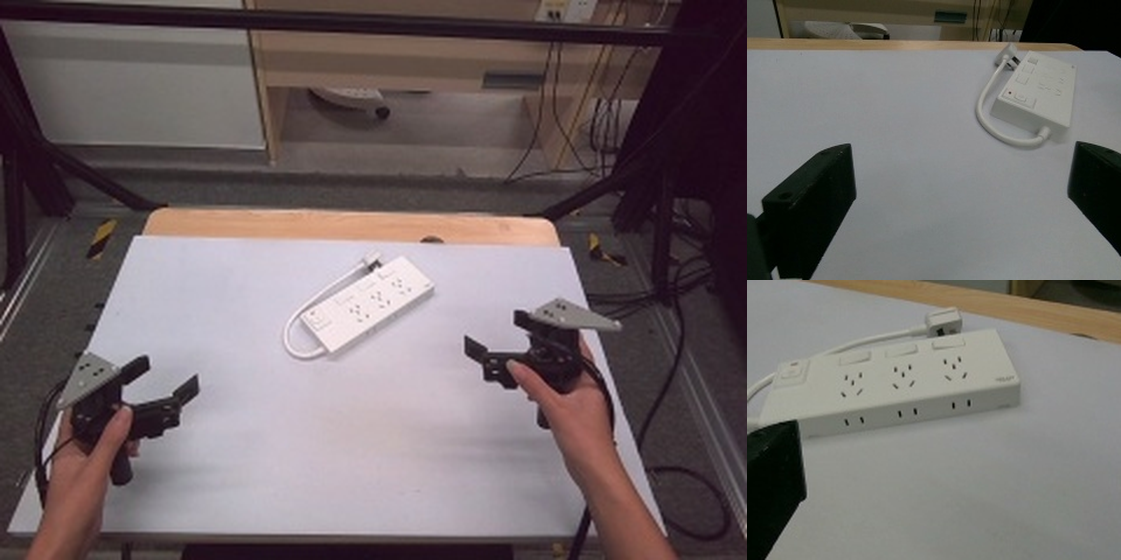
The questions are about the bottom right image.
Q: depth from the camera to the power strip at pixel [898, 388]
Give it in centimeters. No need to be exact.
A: About 29 centimetres
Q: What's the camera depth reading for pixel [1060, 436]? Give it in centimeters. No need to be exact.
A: About 26 centimetres
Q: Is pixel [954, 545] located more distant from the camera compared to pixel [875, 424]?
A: No
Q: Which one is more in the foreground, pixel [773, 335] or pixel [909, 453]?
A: Pixel [909, 453]
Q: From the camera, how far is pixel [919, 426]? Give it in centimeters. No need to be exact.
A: About 29 centimetres
